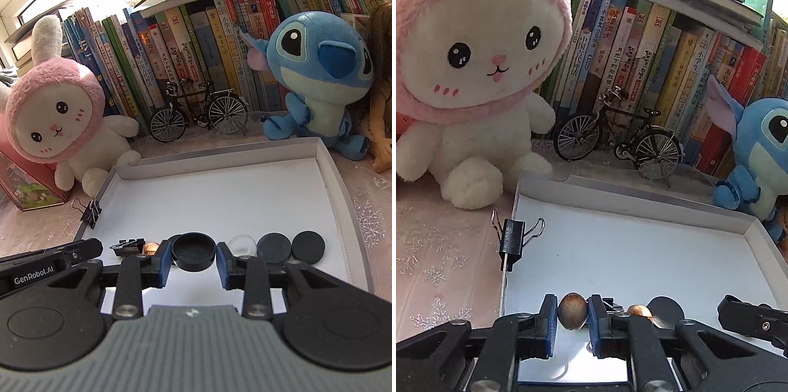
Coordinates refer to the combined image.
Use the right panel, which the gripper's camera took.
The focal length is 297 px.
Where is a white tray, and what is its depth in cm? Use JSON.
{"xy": [655, 258], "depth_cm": 27.7}
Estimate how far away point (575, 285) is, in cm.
23.0
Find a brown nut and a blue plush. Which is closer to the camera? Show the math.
Brown nut: pixel (572, 312), depth ~ 14.6 cm
Blue plush: pixel (770, 147), depth ~ 28.9 cm
Compare the depths: 14.6 < 28.9
Closer to the camera: brown nut
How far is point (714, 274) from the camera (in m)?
0.281
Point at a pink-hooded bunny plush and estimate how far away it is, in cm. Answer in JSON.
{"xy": [465, 87], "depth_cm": 17.8}
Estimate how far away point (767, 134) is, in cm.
28.7
